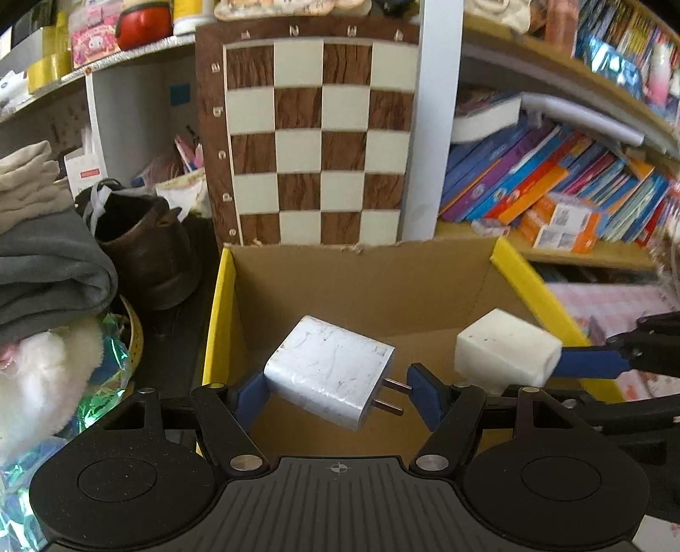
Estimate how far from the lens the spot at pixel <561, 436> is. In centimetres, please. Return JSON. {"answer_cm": 5.7}
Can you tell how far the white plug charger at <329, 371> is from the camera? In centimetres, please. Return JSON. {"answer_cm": 13.4}
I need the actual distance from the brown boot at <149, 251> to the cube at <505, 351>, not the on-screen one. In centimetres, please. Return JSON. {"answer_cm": 26.7}
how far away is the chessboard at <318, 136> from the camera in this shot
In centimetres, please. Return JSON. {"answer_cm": 19.5}
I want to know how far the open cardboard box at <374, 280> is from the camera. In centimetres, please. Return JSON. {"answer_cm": 27.0}
